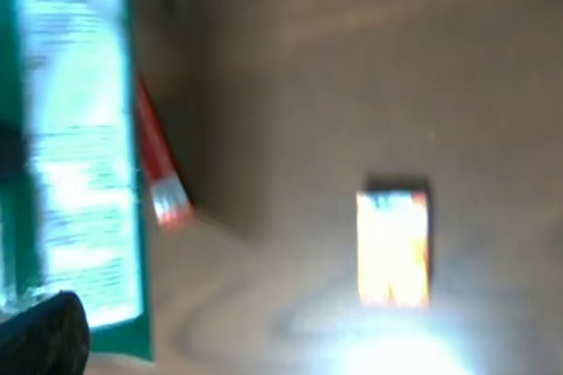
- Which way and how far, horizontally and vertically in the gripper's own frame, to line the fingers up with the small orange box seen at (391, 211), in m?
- Right by 0.043 m / down by 0.124 m.
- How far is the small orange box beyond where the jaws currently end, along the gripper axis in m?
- 0.245 m.
